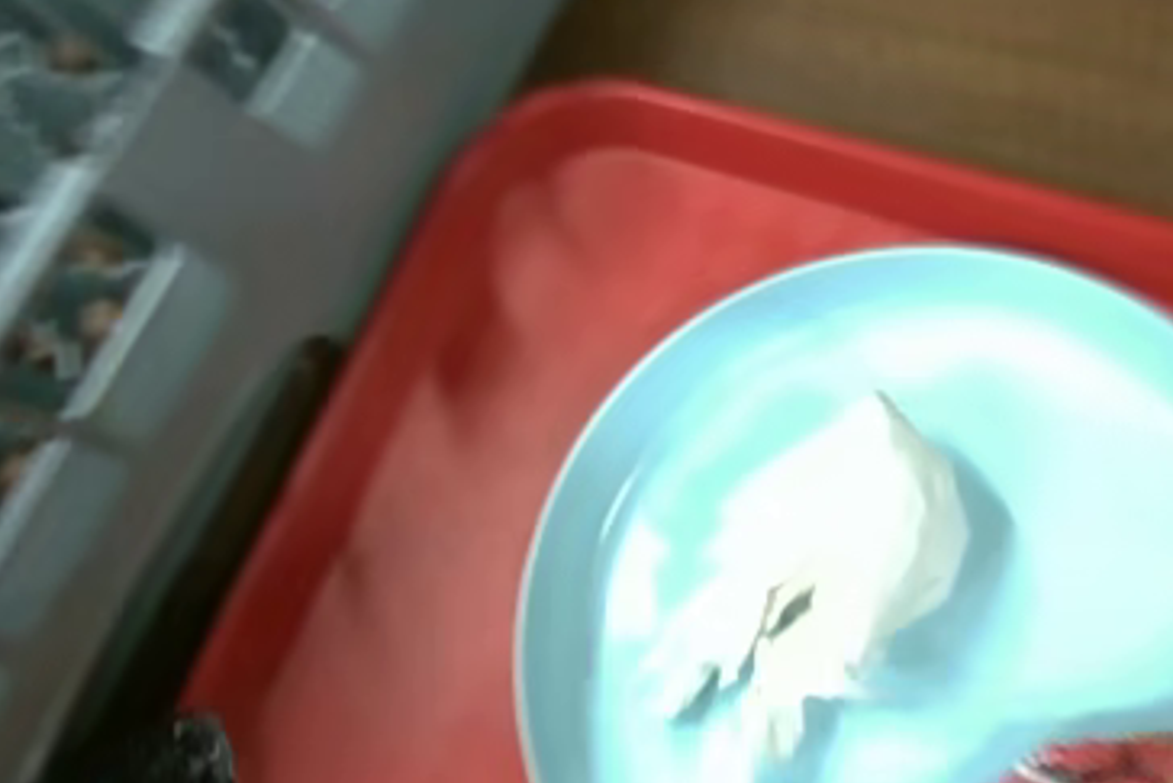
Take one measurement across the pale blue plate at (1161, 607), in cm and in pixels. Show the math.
True size ≈ 12.5 cm
Opposite edges: (758, 284), (992, 775)
Apparent size = √((992 - 758)² + (775 - 284)²) = 544 px
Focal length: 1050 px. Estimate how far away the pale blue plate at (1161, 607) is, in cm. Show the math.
Depth = focal length · true size / apparent size = 1050 · 12.5 / 544 = 24.1 cm
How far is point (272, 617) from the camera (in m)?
0.279
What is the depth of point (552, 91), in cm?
29.9
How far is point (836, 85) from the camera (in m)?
0.300
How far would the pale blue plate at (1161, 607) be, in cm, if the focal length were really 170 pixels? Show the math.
Depth = focal length · true size / apparent size = 170 · 12.5 / 544 = 3.9 cm
